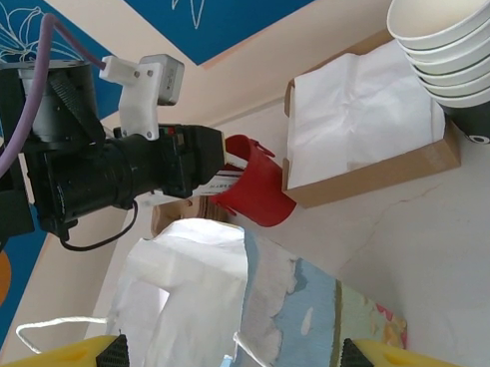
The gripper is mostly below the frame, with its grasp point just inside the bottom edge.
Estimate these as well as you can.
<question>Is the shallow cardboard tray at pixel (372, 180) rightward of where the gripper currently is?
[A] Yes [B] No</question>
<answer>[A] Yes</answer>
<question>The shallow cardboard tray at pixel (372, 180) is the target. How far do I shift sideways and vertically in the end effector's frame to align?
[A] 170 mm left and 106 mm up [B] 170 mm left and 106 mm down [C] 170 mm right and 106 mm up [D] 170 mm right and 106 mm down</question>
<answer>[D] 170 mm right and 106 mm down</answer>
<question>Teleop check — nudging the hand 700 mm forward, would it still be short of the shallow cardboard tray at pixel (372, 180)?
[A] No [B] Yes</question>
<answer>[A] No</answer>
